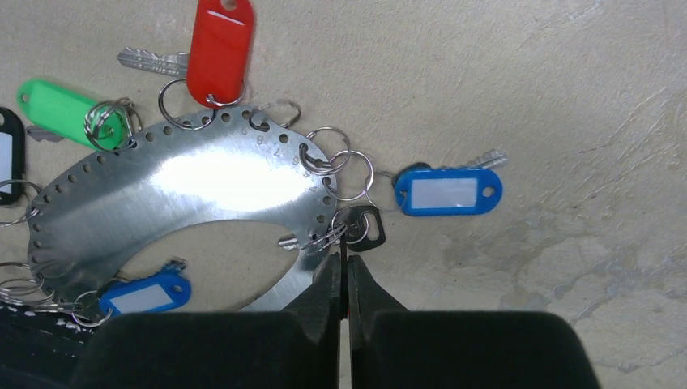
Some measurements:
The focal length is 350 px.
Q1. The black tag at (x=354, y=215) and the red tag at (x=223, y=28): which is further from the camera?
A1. The black tag

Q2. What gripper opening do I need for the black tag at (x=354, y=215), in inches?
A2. 0.7in

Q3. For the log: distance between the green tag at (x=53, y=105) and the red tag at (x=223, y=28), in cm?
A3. 8.6cm

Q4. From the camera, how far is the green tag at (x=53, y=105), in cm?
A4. 15.5cm

